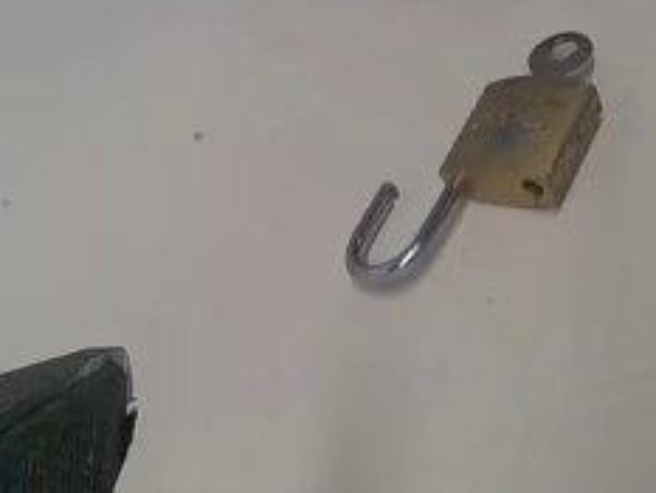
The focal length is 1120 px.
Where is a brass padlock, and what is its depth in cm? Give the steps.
Pixel: (516, 153)
Endpoints: (373, 286), (590, 81)
Size in the image = √((590 − 373)² + (286 − 81)²) = 299 px
Actual size ≈ 5.3 cm
Distance = focal length × actual size ÷ size in the image = 1120 × 5.3 ÷ 299 = 19.9 cm
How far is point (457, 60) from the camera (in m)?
0.23
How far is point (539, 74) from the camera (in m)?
0.21
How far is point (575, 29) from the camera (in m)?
0.22
